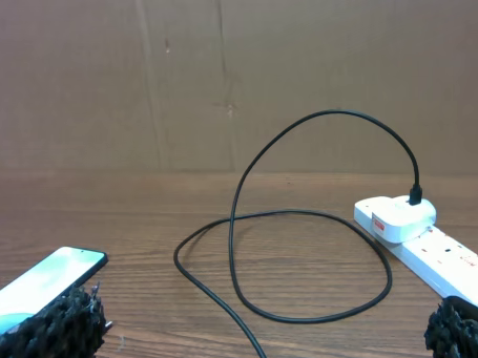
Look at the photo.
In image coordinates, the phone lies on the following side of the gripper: left.
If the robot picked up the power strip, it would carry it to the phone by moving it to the left in the frame.
